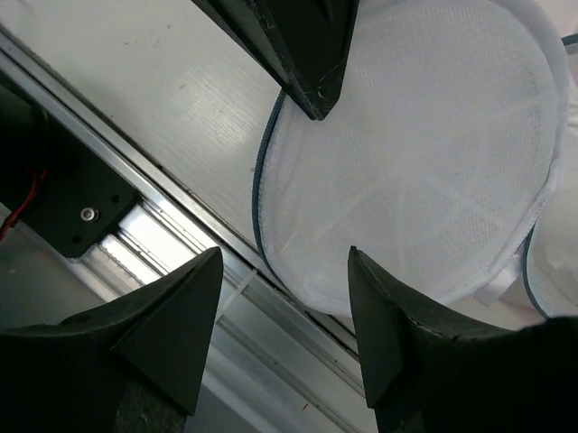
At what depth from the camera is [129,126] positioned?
28.2cm

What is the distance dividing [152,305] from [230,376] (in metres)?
0.212

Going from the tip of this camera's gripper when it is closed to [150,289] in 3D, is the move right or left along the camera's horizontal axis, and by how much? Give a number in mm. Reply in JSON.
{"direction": "left", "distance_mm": 36}

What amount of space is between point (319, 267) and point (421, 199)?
0.213 feet

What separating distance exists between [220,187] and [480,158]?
18.7 centimetres

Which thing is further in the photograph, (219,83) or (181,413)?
(219,83)

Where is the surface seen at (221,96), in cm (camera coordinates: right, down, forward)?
(-6.2, -9.7, 29.3)

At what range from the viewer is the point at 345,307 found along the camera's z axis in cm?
17.9

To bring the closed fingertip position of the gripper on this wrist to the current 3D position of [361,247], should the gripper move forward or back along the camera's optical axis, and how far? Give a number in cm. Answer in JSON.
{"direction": "forward", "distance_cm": 3.5}

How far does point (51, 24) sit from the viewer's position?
0.929 ft

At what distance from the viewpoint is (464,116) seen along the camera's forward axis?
0.564 feet

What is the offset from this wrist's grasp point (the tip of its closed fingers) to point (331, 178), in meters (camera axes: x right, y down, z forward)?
(0.022, -0.035, 0.014)

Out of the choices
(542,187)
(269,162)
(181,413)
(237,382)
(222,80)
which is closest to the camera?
(181,413)

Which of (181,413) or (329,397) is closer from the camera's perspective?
(181,413)

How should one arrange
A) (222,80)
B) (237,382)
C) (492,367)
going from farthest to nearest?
(222,80) → (237,382) → (492,367)

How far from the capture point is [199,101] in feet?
0.952

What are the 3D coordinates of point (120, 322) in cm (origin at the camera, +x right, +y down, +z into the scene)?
(-3.7, 2.3, 7.4)

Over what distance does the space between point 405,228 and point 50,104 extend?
0.283 metres

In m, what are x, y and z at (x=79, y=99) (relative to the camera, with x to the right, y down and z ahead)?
(-0.173, -0.092, 0.280)

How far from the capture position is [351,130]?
0.157 meters

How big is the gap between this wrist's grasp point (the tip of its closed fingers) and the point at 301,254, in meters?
0.021

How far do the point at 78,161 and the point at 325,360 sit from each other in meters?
0.245

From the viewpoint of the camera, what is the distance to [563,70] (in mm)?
162

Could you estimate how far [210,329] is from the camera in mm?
131

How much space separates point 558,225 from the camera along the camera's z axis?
22.0cm

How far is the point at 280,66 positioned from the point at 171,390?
9.7 centimetres

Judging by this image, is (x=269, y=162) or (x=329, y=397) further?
(x=329, y=397)
